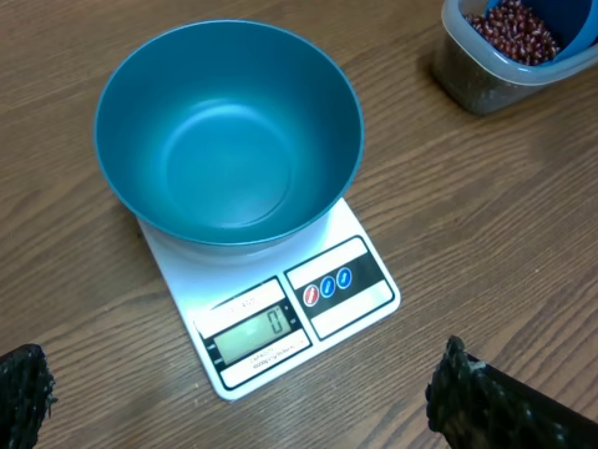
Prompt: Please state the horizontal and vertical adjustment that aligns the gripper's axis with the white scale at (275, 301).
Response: Right: 20 mm and down: 104 mm

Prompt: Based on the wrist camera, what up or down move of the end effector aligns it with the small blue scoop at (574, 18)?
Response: Up: 80 mm

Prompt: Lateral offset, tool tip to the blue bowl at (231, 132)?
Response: Left: 13 mm

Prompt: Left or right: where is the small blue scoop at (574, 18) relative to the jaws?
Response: Right

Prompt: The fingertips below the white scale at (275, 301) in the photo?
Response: Yes

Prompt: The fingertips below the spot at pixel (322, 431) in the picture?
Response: No

